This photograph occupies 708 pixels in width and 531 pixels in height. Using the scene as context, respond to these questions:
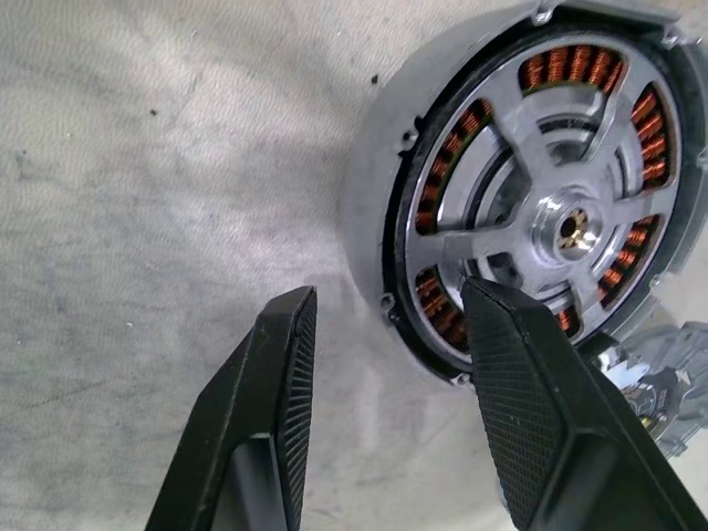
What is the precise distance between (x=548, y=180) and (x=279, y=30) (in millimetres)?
70

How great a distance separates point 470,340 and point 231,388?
0.207 feet

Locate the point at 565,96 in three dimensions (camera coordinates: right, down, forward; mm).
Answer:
(50, -38, 99)

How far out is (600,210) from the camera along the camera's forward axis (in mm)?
107

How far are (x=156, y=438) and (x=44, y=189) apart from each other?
0.070 meters

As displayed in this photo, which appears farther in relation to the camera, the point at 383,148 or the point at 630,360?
the point at 630,360

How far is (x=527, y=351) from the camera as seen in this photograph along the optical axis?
6.8 cm

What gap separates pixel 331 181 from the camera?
4.40 inches

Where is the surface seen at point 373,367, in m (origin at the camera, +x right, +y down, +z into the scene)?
(0.008, 0.033, 0.139)

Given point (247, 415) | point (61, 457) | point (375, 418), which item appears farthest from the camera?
point (375, 418)

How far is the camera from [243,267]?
0.111m

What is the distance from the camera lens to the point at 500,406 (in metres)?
0.081

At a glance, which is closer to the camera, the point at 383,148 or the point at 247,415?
the point at 247,415

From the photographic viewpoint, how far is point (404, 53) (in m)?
0.107

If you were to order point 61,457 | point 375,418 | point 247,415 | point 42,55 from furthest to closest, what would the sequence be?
point 375,418 > point 61,457 > point 42,55 > point 247,415

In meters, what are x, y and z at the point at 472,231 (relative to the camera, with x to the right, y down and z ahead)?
(0.029, -0.008, 0.102)

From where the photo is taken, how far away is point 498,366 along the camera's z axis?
3.29 inches

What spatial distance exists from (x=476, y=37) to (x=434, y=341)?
0.070 m

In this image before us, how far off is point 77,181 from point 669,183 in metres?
0.147

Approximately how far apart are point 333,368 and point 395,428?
0.125ft

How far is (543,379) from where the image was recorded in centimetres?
6.3

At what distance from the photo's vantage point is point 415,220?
97 mm
